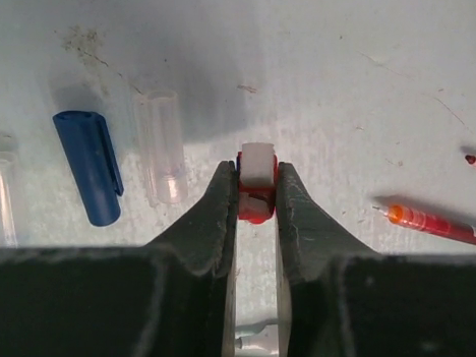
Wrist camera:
the blue pen cap at (81,126) camera distance (cm): 13.6
estimated width of the blue pen cap at (81,126) (cm): 1.4
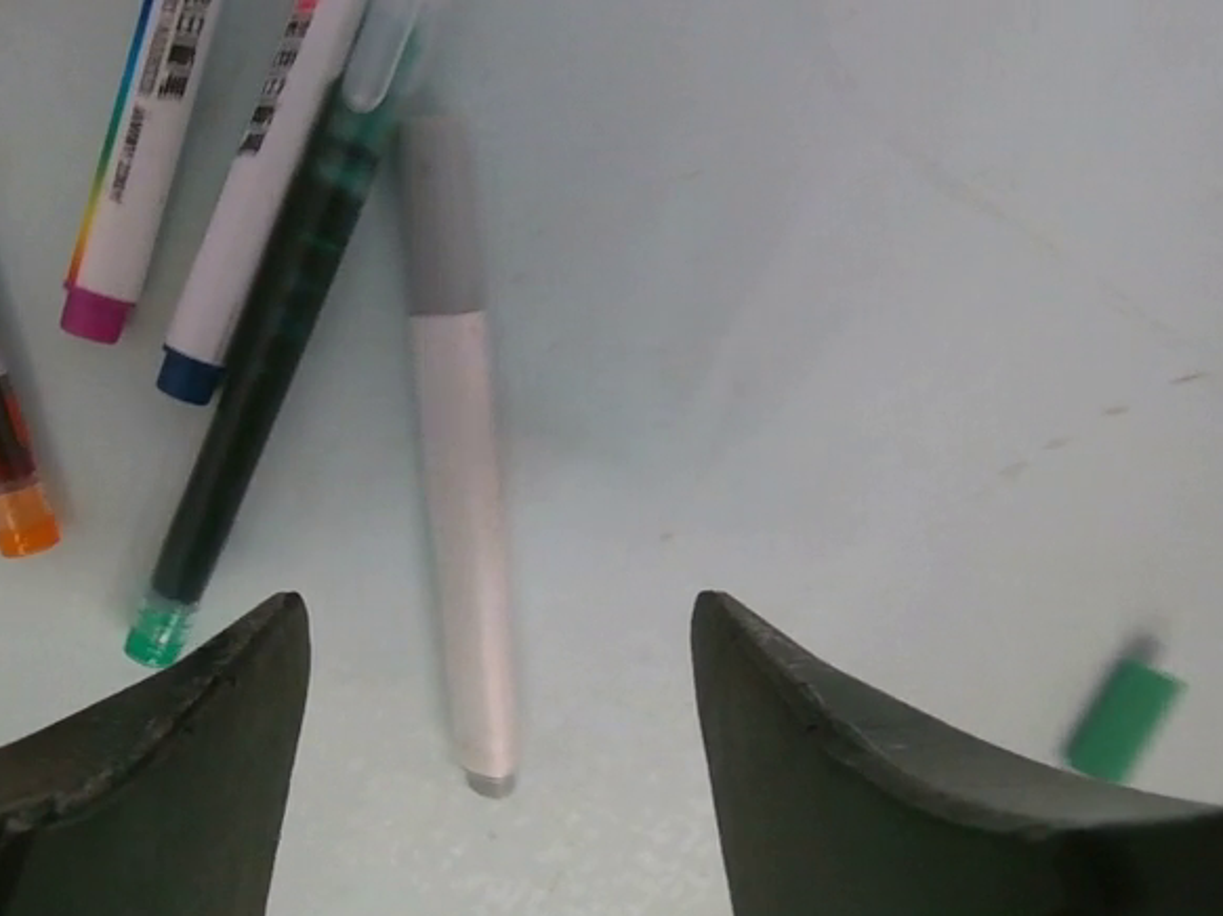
the blue pen cap at (190,379) camera distance (cm): 14.2
estimated width of the grey cap at (444,230) (cm): 1.2
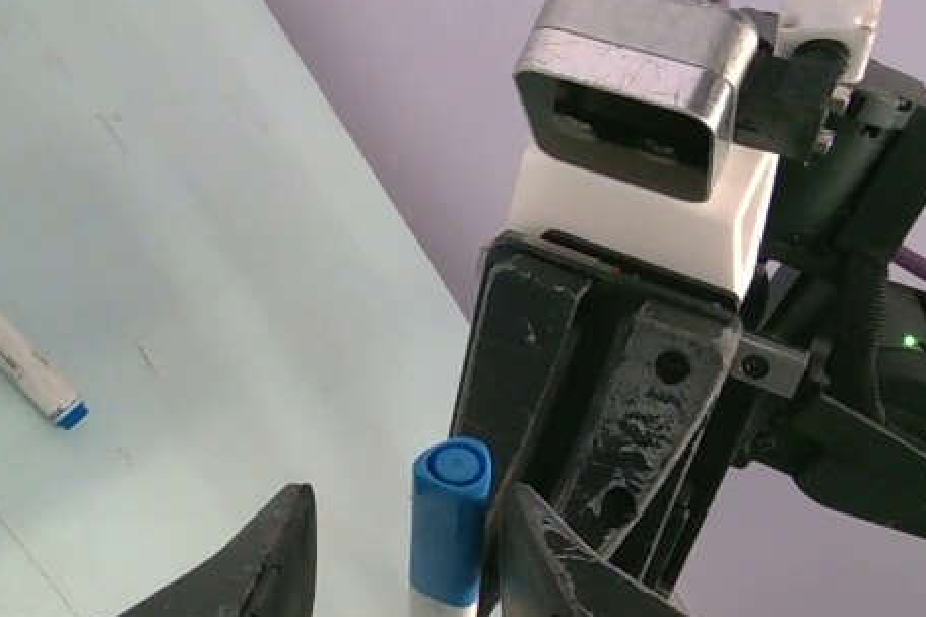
the blue pen cap at (453,467) camera distance (cm): 13.3
